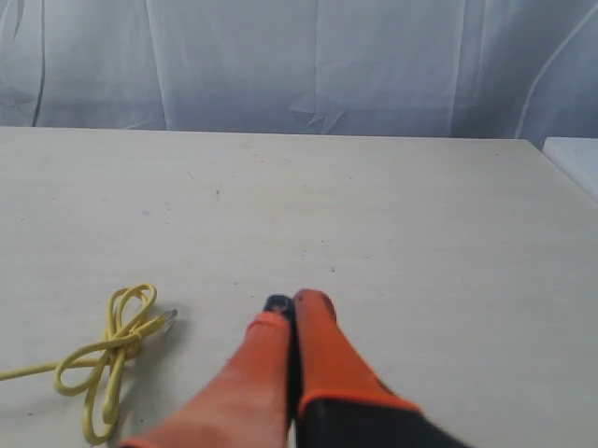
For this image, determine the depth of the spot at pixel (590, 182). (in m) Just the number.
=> 0.568
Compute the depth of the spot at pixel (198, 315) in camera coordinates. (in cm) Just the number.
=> 37.3
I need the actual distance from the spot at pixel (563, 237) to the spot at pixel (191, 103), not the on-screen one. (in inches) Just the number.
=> 21.8
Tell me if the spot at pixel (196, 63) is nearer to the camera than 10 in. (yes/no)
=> no
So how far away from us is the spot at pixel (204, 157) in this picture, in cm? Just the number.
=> 61.5
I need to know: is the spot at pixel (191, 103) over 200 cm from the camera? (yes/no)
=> no
